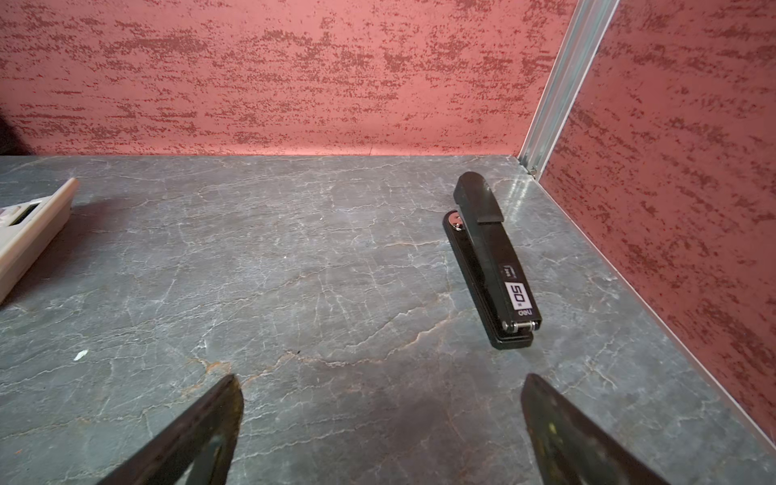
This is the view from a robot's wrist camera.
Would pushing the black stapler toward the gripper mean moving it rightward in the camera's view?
no
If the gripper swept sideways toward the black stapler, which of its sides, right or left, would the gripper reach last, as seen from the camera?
right
